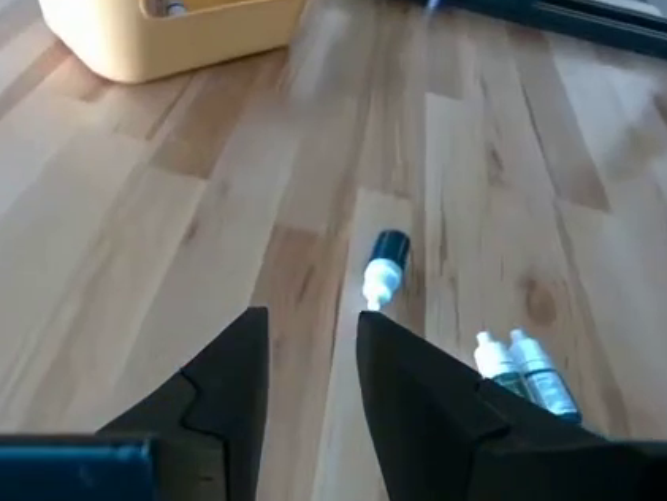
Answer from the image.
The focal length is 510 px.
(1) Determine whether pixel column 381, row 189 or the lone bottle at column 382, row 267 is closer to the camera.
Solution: It looks like the lone bottle at column 382, row 267 is nearer.
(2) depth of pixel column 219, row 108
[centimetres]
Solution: Roughly 35.1 cm.
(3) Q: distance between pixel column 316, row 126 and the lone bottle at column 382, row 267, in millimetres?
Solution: Somewhere around 144 mm.
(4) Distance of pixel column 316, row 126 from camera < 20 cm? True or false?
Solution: False.
